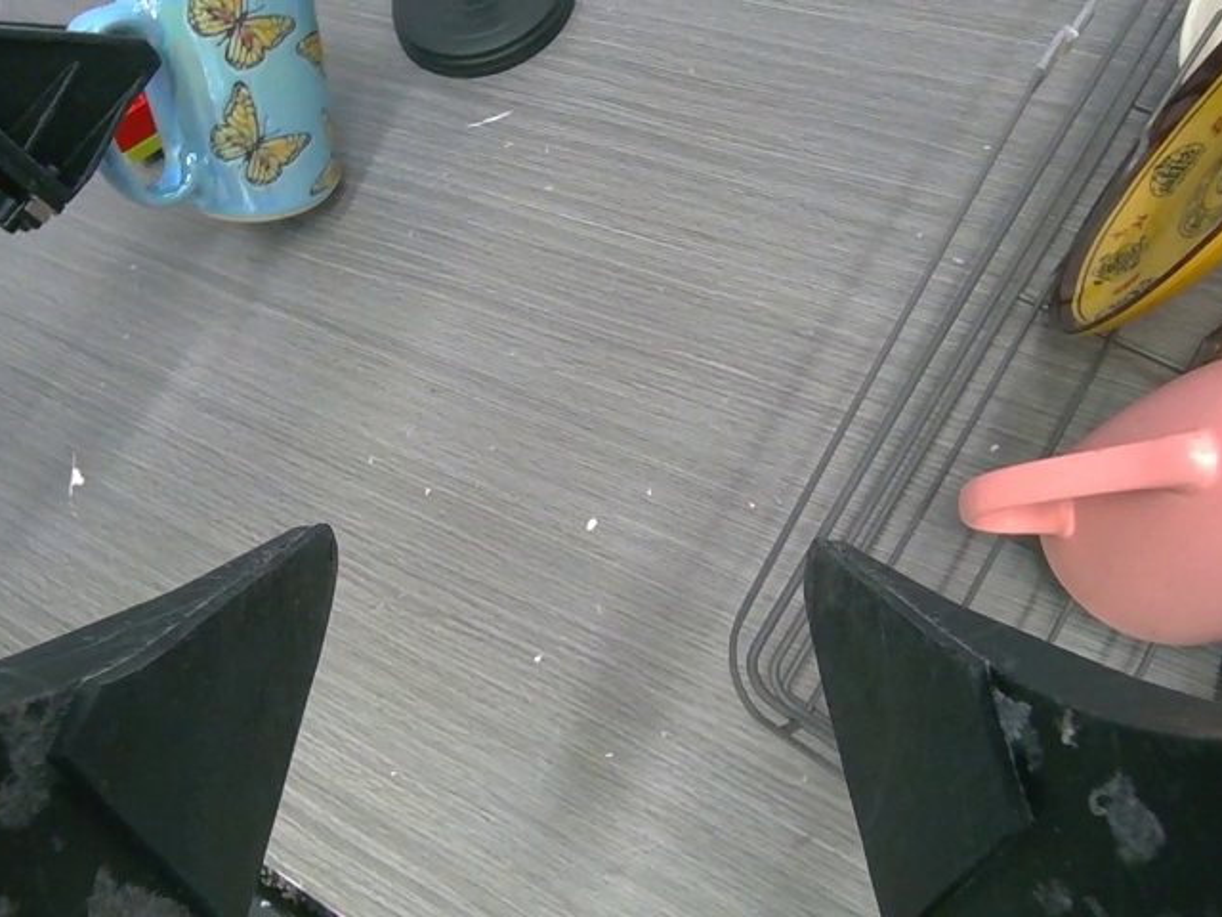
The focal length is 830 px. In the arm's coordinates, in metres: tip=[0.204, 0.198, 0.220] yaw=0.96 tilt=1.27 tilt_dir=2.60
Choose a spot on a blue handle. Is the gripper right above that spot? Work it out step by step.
Blue handle: pixel (149, 191)
Going straight down, the gripper lands at: (681, 687)
Offset right in the image ~ -0.228 m
Offset up in the image ~ 0.216 m
Image right, in the arm's axes = (cos(yaw), sin(yaw)) = (cos(0.96), sin(0.96)) = (0.574, 0.819)
Image up, in the arm's axes = (-sin(yaw), cos(yaw)) = (-0.819, 0.574)
Move = offset right * image right + offset up * image up = -0.228 * (0.574, 0.819) + 0.216 * (-0.819, 0.574) = (-0.308, -0.063) m
New position = tip + move = (0.204, 0.198) + (-0.308, -0.063) = (-0.104, 0.135) m
Length of the move = sqrt((-0.308)**2 + (-0.063)**2) = 0.314 m
Lined up (within 0.02 m)? 0.314 >= 0.02, so no
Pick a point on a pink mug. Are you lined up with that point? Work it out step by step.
Pink mug: pixel (1207, 514)
Going straight down, the gripper lands at: (681, 687)
Offset right in the image ~ 0.153 m
Offset up in the image ~ 0.029 m
Image right, in the arm's axes = (cos(yaw), sin(yaw)) = (cos(0.96), sin(0.96)) = (0.574, 0.819)
Image up, in the arm's axes = (-sin(yaw), cos(yaw)) = (-0.819, 0.574)
Move = offset right * image right + offset up * image up = 0.153 * (0.574, 0.819) + 0.029 * (-0.819, 0.574) = (0.064, 0.142) m
New position = tip + move = (0.204, 0.198) + (0.064, 0.142) = (0.268, 0.340) m
Length of the move = sqrt(0.064**2 + 0.142**2) = 0.156 m
Lined up (within 0.02 m)? 0.156 >= 0.02, so no
